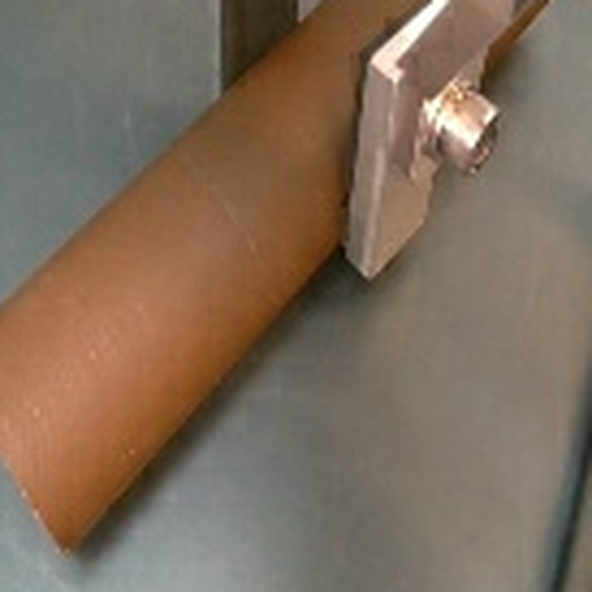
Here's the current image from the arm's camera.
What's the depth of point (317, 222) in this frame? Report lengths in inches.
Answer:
5.8 inches
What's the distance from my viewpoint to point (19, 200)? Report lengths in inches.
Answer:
6.2 inches
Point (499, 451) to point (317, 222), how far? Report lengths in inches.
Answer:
2.0 inches
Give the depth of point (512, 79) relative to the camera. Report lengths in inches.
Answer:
6.9 inches
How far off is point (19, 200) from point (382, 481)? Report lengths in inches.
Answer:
3.8 inches
